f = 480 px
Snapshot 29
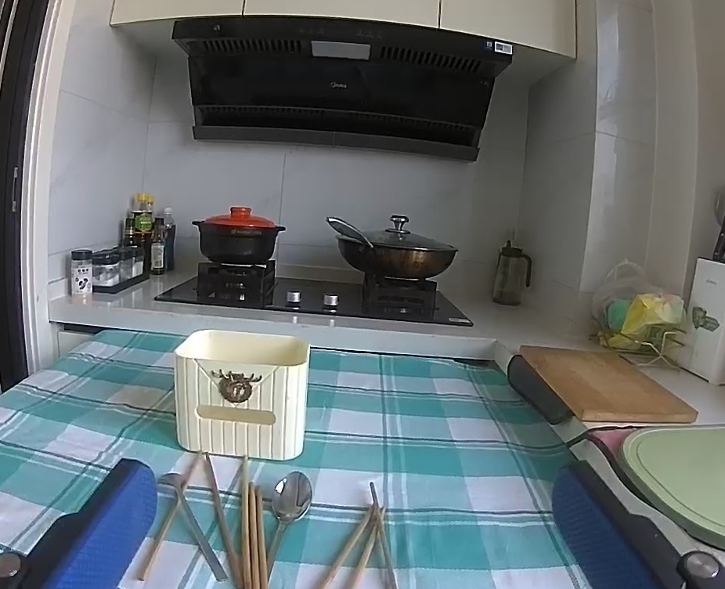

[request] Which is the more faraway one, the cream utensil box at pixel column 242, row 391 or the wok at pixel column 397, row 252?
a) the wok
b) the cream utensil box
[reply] a
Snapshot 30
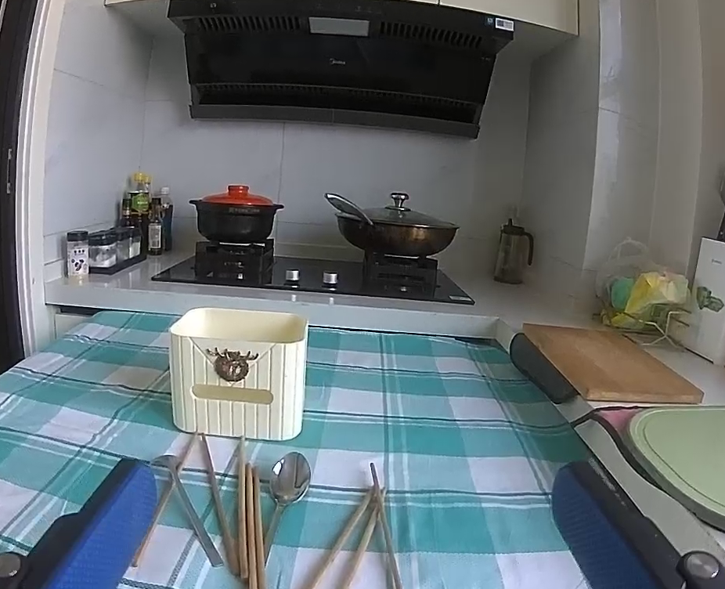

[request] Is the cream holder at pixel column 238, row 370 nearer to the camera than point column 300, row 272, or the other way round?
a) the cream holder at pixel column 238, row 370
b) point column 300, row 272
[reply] a
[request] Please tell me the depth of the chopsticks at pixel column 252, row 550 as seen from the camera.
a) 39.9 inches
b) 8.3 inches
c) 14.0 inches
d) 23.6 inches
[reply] c
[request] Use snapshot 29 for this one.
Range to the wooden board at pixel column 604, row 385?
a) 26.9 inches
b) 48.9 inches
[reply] a
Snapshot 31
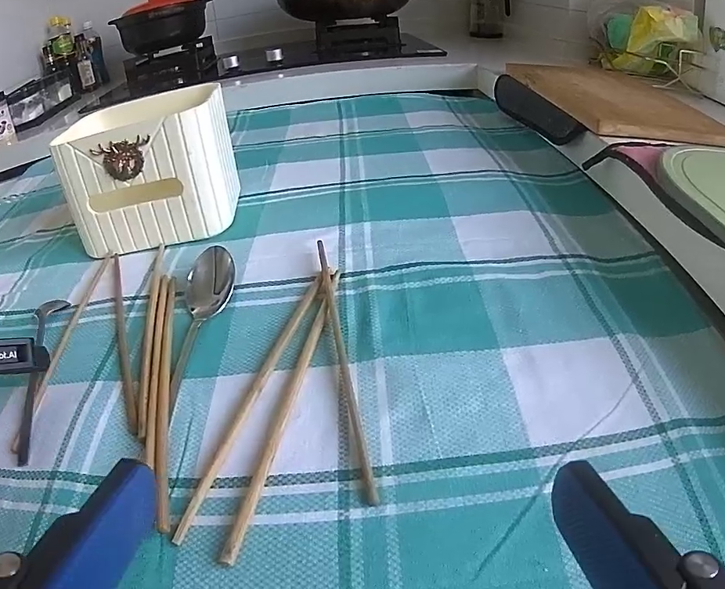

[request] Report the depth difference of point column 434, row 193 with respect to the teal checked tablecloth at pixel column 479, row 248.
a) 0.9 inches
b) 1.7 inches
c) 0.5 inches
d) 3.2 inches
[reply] d
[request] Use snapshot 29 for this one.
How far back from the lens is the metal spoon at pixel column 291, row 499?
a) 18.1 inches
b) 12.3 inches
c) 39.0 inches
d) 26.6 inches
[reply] a
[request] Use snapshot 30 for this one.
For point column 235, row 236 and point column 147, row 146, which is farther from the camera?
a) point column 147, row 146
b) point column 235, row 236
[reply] a
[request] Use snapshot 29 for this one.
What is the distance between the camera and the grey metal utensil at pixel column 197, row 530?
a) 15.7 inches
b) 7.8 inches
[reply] a
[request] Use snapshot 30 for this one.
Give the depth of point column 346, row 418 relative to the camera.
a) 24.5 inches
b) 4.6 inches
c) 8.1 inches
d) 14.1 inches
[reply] a
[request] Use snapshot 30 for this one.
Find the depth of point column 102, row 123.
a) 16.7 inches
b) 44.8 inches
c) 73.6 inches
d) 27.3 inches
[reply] b
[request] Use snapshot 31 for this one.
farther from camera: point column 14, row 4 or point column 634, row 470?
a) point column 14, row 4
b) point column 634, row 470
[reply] a
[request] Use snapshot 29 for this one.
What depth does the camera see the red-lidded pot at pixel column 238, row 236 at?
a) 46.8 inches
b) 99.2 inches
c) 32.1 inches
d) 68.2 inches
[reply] a
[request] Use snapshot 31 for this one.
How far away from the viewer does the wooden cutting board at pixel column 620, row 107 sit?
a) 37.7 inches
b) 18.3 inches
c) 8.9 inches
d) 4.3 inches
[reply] b
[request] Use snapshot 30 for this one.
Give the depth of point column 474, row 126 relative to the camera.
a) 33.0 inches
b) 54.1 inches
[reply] b
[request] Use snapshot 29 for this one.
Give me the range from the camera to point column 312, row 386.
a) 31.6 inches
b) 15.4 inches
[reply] a
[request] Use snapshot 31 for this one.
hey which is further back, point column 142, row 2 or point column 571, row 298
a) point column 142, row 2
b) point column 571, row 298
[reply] a
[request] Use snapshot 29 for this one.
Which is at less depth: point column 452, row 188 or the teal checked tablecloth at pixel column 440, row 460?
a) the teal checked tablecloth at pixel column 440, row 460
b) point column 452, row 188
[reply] a
